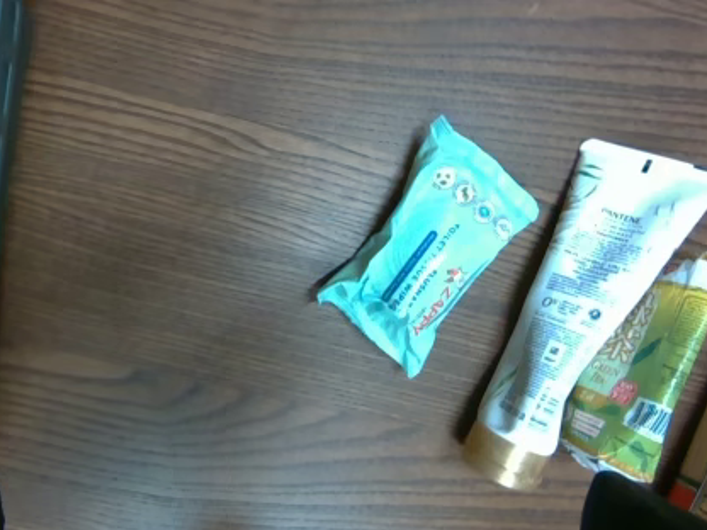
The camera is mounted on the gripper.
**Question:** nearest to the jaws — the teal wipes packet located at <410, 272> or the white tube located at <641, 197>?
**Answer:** The teal wipes packet.

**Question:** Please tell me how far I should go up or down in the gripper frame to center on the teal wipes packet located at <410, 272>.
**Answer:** Down 48 millimetres.

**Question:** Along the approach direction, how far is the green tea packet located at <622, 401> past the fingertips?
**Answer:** Approx. 190 millimetres.

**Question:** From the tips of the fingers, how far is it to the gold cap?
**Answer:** Approx. 262 millimetres.

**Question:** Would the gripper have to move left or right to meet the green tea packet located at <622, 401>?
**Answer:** Right.

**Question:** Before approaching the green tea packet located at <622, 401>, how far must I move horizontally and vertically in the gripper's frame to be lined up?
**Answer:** Right 196 millimetres, then down 116 millimetres.

